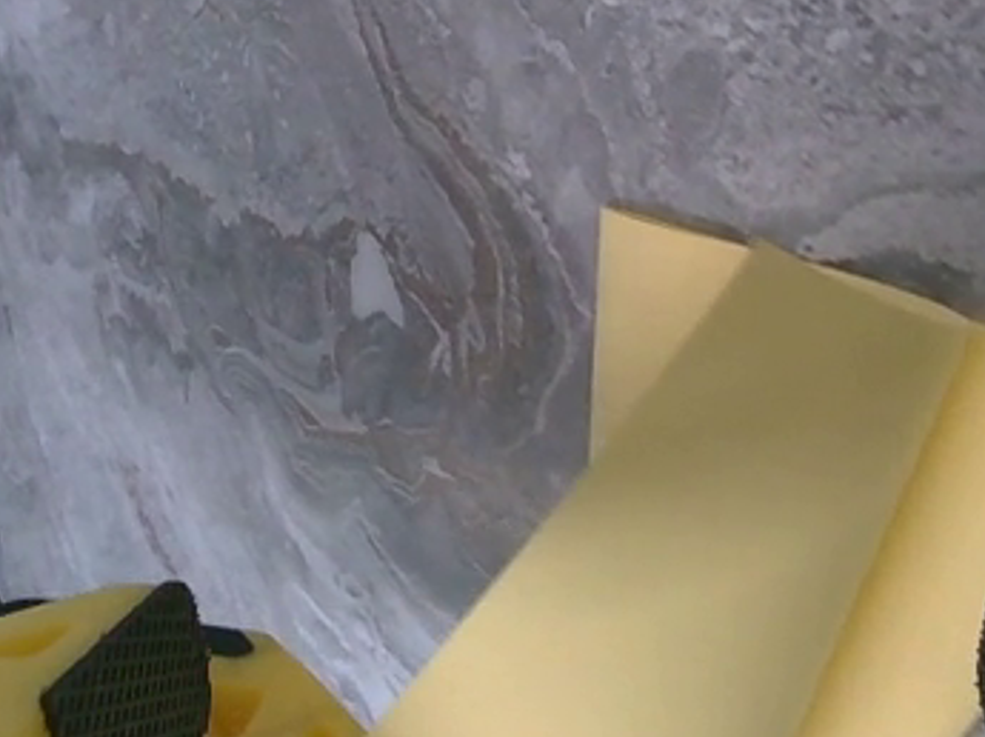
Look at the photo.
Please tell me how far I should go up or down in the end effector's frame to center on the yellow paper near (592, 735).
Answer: Down 2.9 cm.
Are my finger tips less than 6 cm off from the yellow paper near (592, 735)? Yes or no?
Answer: Yes.
